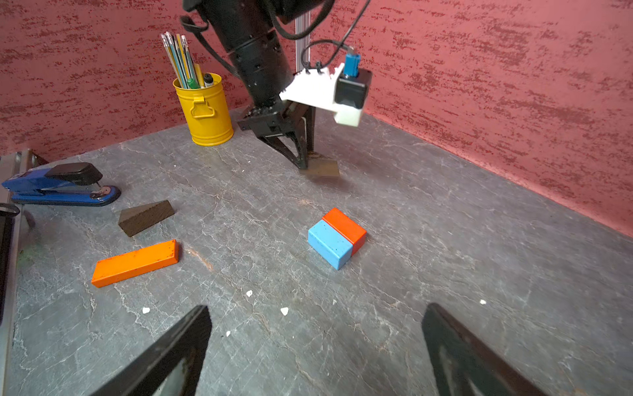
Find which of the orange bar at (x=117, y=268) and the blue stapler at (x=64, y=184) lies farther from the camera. the blue stapler
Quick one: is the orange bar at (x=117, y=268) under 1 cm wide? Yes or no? no
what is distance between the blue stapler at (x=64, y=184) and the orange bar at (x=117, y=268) approx. 19.6 cm
